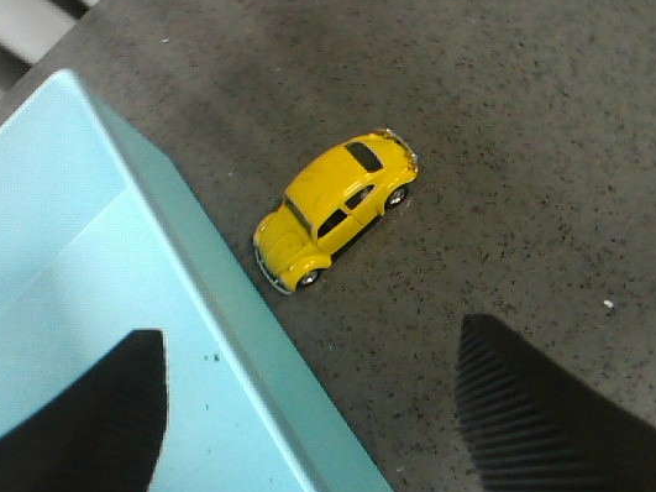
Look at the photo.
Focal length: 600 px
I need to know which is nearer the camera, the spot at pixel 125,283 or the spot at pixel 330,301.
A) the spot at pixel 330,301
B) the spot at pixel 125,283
A)
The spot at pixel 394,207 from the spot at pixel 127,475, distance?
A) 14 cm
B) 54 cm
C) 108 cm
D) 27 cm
D)
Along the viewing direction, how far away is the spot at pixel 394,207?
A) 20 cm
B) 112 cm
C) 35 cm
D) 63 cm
C)
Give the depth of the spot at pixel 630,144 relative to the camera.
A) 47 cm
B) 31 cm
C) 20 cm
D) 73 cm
B)
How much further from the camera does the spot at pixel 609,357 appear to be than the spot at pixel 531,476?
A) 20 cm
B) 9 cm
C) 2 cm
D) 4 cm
A)
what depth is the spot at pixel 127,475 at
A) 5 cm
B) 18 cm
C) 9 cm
C)
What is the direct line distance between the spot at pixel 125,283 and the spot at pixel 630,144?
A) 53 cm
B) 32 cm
B)
